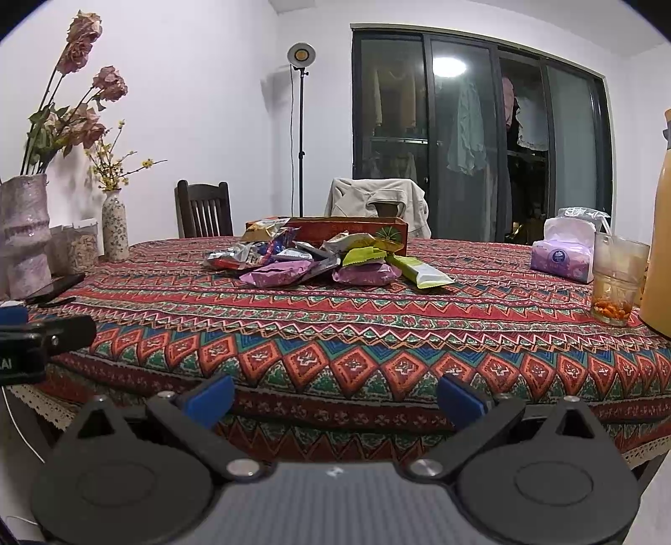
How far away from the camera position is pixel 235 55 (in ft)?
4.213

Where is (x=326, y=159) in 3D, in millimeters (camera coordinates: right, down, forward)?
(-75, -1008, 2042)

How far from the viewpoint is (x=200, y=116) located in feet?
3.684

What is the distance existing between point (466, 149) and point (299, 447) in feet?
9.277

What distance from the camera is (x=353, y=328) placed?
270 millimetres

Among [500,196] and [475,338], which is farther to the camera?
[500,196]

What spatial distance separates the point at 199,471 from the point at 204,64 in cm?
162.9

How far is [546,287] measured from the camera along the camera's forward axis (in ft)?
1.359

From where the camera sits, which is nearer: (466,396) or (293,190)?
(466,396)

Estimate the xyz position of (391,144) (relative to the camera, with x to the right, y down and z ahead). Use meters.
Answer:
(0.422, -1.229, 2.176)

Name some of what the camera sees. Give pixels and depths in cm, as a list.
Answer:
- green bar (422, 273): 39.4 cm

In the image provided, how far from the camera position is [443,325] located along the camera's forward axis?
0.284 meters

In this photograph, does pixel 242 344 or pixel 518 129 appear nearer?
pixel 242 344

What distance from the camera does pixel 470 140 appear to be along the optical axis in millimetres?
2296

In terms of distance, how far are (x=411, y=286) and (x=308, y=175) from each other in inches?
75.11

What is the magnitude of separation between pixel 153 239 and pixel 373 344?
1021 mm

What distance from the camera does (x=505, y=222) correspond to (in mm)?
2089

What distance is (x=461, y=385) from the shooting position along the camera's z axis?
111 mm
